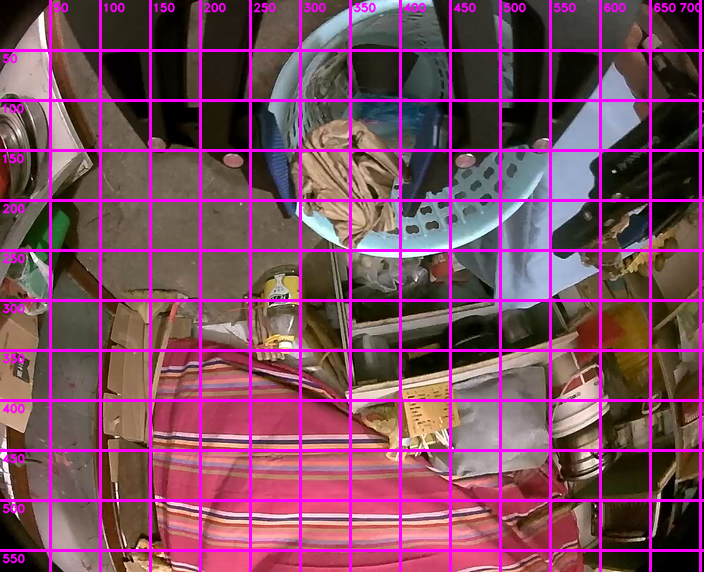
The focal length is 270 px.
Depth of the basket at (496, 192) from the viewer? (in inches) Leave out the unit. 9.9
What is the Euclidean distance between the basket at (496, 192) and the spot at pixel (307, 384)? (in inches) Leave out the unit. 39.9
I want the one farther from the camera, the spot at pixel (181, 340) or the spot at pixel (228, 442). spot at pixel (181, 340)
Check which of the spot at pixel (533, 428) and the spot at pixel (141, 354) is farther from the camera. spot at pixel (141, 354)
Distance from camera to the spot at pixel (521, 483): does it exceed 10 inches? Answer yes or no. Yes
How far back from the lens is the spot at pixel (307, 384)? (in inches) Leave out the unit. 41.6
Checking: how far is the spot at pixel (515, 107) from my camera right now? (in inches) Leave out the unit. 2.4
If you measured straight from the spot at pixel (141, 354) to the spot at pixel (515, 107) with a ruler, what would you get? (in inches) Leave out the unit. 61.4
